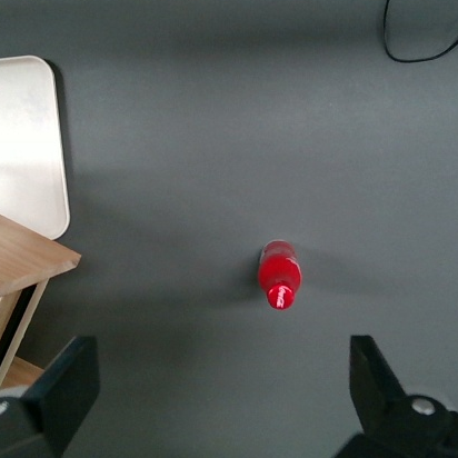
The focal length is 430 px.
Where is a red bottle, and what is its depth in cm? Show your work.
Pixel: (277, 274)
Edge pixels: (258, 282), (300, 268)
Size in the image = √((300 − 258)² + (282 − 268)²) = 44 px
Physical size ≈ 5.3 cm
Depth = focal length × physical size ÷ size in the image = 430 × 5.3 ÷ 44 = 51.8 cm
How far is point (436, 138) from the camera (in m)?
0.600
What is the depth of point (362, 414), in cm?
11.9
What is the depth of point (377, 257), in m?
0.618
